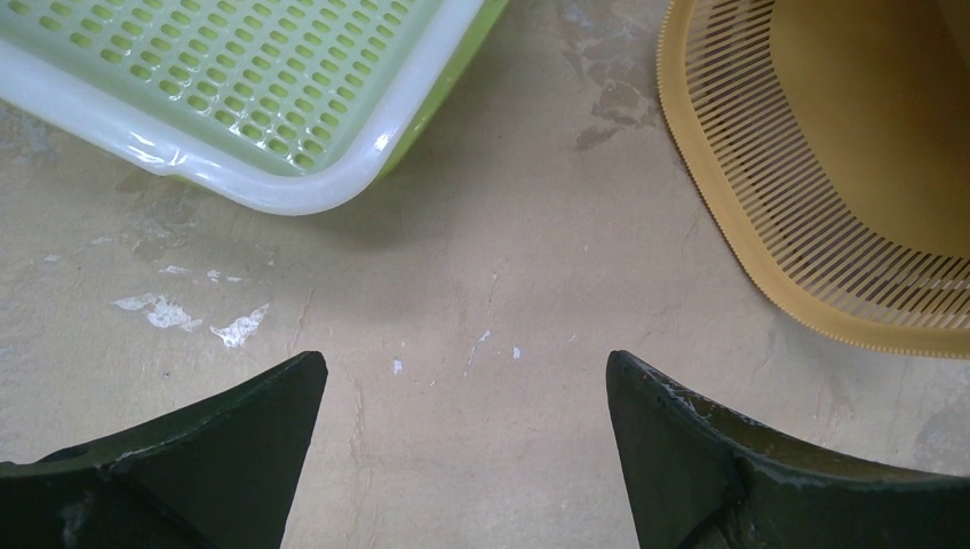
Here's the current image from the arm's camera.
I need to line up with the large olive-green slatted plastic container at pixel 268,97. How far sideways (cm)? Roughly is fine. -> left by 12
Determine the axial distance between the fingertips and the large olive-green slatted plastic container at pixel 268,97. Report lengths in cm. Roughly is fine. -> 18
